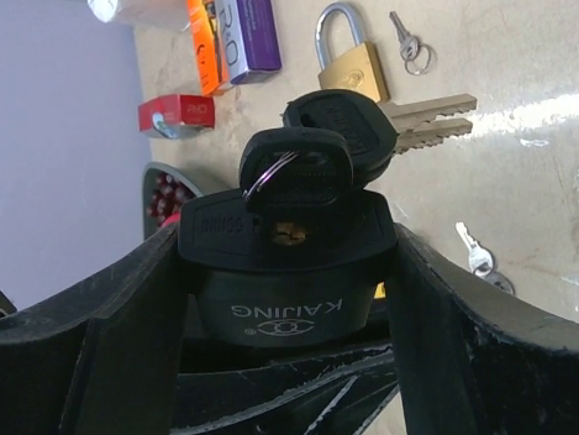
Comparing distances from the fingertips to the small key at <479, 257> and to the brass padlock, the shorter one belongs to the small key.
